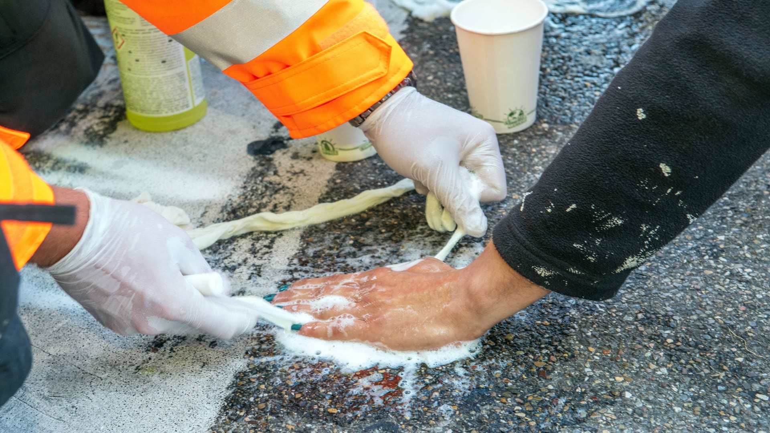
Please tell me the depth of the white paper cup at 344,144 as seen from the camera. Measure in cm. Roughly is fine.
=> 89
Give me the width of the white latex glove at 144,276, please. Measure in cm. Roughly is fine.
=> 9
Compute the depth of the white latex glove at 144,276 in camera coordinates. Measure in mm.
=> 623
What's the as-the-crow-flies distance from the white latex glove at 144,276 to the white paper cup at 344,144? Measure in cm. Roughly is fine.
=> 32
